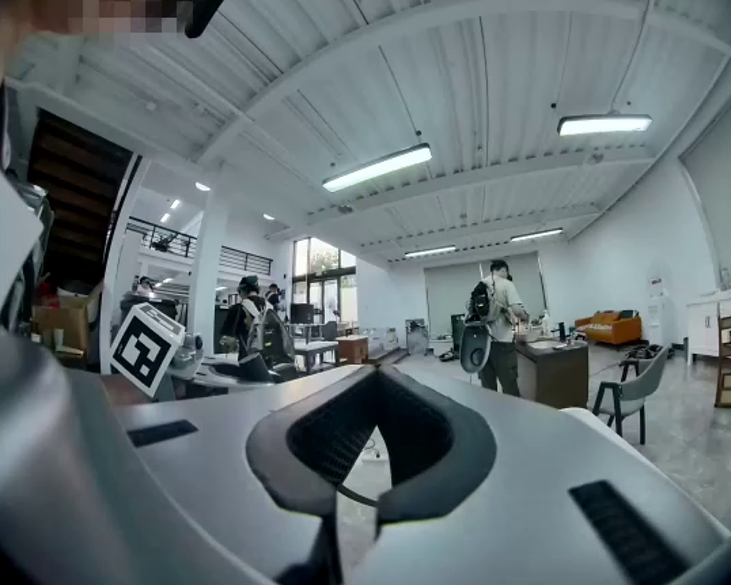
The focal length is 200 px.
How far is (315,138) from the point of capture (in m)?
1.729

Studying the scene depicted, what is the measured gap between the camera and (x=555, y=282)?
12.773 feet

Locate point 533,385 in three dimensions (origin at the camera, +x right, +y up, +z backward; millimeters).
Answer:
(1416, -847, -1400)

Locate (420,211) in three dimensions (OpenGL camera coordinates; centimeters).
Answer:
(99.1, 144.9, -342.2)

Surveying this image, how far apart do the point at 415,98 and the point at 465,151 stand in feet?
3.165

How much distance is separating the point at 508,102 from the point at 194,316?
3714 millimetres

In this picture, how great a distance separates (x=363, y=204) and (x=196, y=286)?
240.1 cm

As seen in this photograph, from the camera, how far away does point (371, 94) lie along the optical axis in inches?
49.36

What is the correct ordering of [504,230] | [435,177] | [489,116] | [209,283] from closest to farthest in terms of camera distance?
[489,116], [209,283], [435,177], [504,230]

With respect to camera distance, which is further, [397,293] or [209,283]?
[397,293]

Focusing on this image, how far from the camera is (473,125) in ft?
4.929

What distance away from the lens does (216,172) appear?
1.922 m

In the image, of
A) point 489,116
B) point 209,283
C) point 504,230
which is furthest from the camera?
point 504,230

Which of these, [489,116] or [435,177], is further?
[435,177]

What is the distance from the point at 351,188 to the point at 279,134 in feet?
4.105

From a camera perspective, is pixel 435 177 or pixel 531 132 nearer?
pixel 531 132

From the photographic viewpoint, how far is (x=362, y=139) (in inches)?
70.23

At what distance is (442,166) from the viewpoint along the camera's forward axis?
2.189 m

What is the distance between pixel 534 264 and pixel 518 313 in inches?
160.45

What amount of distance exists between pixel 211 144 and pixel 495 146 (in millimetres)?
3070

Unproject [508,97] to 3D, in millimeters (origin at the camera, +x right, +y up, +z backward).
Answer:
(1279, 1710, -1091)

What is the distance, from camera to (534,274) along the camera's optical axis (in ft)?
14.048

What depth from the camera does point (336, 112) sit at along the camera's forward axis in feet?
4.707
